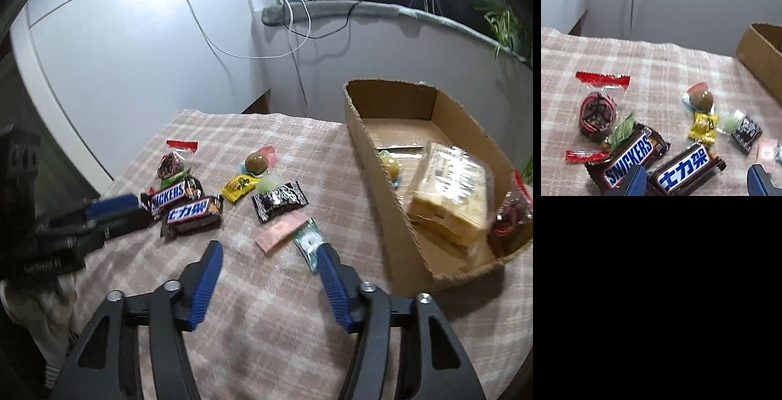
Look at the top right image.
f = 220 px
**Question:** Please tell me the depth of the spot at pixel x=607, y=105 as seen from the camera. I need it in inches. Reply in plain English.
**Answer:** In this image, the depth of the spot at pixel x=607, y=105 is roughly 7.5 in.

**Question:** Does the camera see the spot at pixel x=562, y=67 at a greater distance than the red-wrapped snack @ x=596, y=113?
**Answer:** Yes.

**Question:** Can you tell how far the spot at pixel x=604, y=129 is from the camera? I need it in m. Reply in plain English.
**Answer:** The spot at pixel x=604, y=129 lies at roughly 0.183 m from the camera.

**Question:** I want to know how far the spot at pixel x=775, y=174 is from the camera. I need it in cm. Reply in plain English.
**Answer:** The camera is separated from the spot at pixel x=775, y=174 by 19.9 cm.

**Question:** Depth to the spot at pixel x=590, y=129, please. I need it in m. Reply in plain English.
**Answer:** In camera coordinates, the spot at pixel x=590, y=129 has a depth of 0.178 m.

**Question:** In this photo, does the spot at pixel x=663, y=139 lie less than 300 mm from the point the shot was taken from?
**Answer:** Yes.

